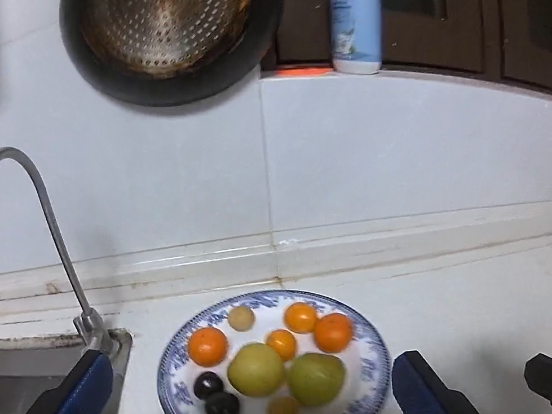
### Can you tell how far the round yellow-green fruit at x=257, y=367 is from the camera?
10.8 in

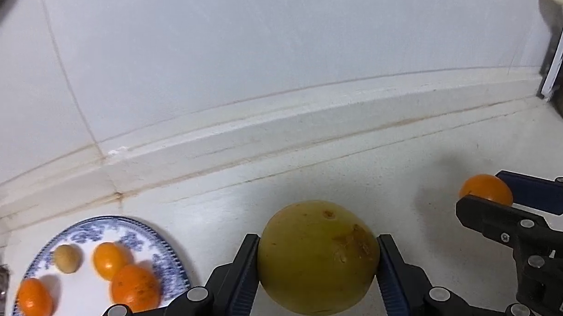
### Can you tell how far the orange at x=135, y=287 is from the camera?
6.0 in

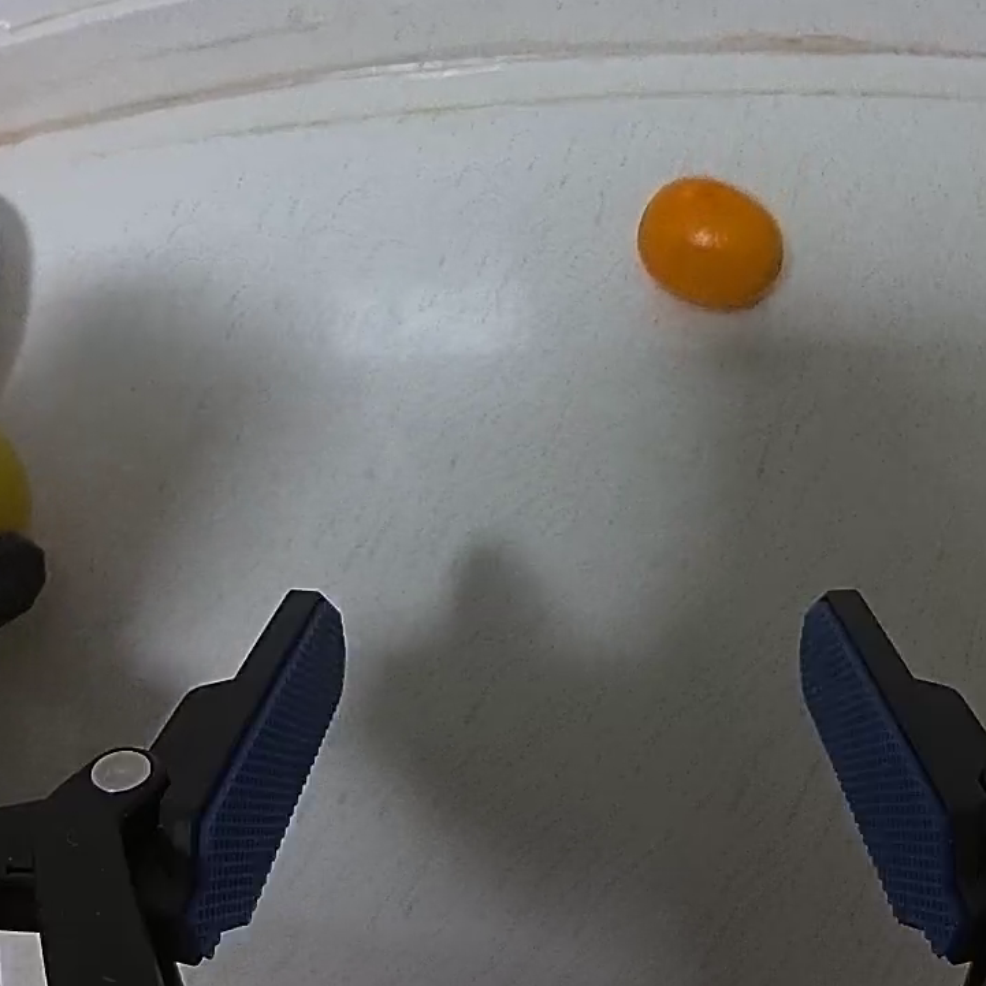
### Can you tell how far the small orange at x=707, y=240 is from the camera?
7.5 in

